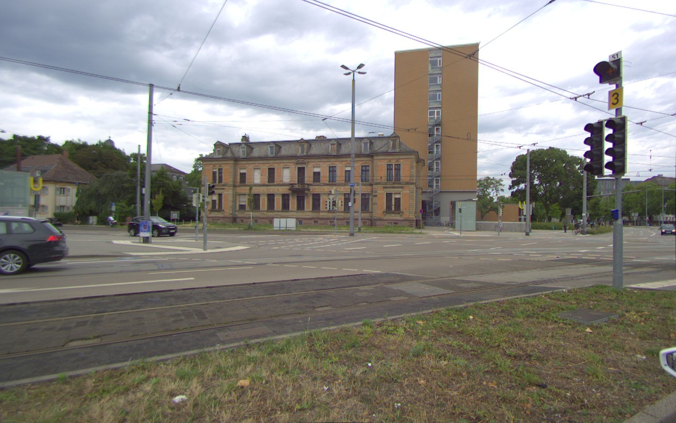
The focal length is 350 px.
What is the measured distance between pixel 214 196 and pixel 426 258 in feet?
171

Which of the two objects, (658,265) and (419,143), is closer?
(658,265)

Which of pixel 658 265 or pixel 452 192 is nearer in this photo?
pixel 658 265

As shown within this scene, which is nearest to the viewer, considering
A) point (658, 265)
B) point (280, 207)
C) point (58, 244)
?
point (58, 244)

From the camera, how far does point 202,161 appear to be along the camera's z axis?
58917 mm

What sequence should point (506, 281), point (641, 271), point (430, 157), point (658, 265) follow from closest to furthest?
point (506, 281)
point (641, 271)
point (658, 265)
point (430, 157)

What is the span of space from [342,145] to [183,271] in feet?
156

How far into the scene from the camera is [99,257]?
12.7 meters

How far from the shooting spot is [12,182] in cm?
2234

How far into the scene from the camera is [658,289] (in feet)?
22.4

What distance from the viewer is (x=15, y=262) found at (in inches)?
352

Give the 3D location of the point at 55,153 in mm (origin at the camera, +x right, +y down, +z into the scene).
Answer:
(-55009, -11296, 66850)

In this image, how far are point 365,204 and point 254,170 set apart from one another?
19.5m

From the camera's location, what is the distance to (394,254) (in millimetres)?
14589

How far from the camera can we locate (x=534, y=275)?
933cm

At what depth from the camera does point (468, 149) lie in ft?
245

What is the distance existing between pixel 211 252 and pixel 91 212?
184ft

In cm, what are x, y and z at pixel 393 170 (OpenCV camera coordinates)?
(777, -626, 5129)

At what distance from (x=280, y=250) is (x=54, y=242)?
8.32m

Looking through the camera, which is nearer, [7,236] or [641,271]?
[7,236]

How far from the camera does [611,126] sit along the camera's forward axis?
6.86m

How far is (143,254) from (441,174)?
69796 millimetres

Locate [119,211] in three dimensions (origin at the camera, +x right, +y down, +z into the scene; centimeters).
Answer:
(-3569, -37, 5605)
